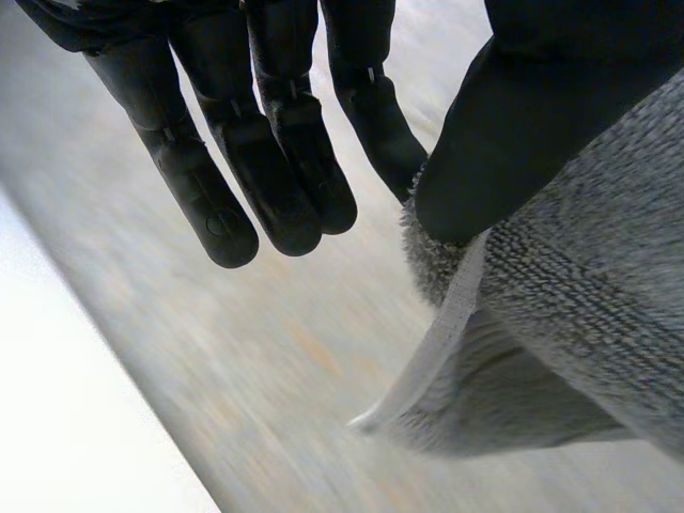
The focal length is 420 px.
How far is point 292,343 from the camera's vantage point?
556 mm

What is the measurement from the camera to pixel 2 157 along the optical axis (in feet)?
2.258

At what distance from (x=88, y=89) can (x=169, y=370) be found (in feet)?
1.577

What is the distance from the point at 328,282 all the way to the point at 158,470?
12.37 inches

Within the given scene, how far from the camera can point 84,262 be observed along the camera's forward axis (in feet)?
2.068

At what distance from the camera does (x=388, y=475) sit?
19.73 inches

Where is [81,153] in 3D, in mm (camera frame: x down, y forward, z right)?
(-171, 664, -417)

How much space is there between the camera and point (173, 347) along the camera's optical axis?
23.06 inches

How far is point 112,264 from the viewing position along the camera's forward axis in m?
0.623

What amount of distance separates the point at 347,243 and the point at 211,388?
0.269 m

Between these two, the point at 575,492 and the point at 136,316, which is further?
the point at 136,316

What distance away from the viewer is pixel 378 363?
530mm

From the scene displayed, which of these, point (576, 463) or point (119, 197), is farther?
point (119, 197)

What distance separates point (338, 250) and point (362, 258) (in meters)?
0.035

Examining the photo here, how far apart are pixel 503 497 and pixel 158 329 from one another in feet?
1.609

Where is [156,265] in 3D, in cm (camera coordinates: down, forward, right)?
(0.8, 61.1, -27.2)

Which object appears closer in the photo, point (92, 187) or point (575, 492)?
point (575, 492)

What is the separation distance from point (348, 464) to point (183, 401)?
0.238 meters

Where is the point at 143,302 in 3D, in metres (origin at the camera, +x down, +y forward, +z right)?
(0.062, 0.604, -0.288)

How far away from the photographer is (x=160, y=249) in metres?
0.614

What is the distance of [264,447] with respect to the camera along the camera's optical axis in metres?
0.529
